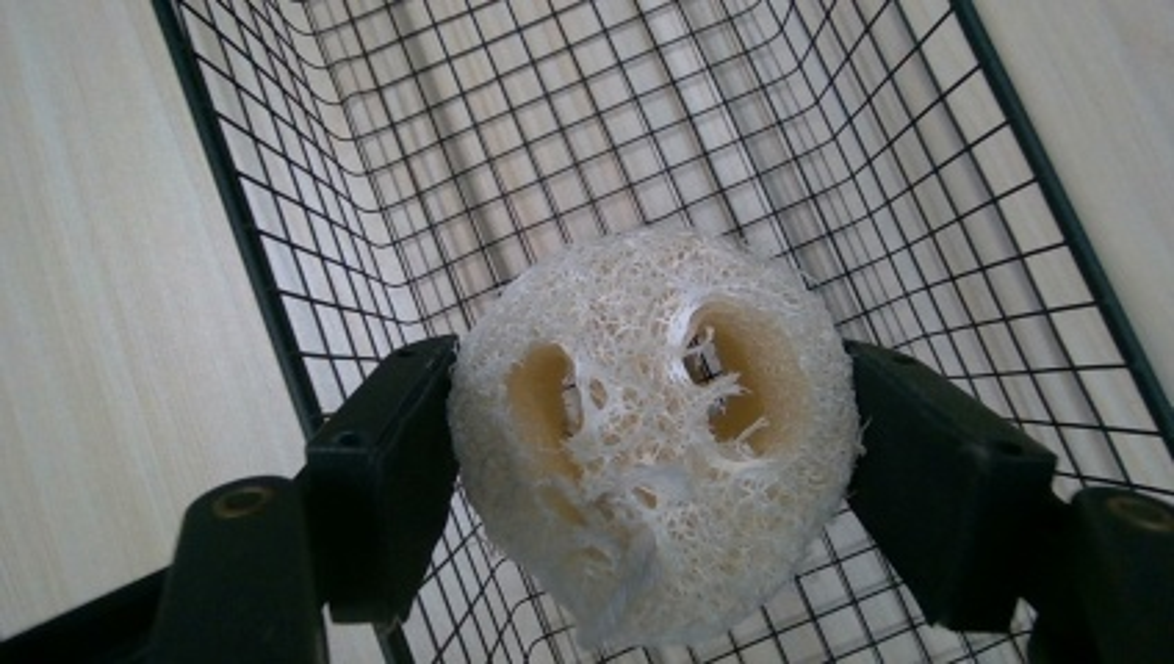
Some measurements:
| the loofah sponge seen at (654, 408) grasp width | 5.6 cm |
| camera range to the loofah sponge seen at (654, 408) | 7.9 cm |
